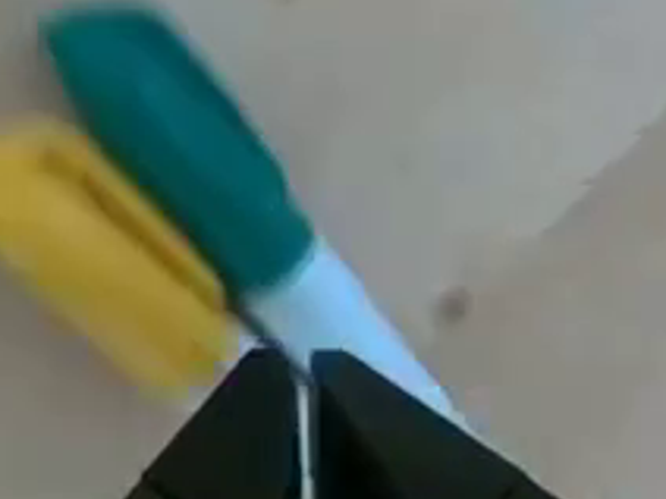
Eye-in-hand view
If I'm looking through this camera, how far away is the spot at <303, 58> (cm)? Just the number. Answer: 12.7
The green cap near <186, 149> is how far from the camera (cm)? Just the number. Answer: 11.4
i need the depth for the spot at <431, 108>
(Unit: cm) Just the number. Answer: 13.6
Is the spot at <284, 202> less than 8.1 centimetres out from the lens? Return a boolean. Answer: False
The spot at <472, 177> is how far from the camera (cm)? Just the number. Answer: 14.0
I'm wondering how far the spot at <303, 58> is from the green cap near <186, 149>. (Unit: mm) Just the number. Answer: 22
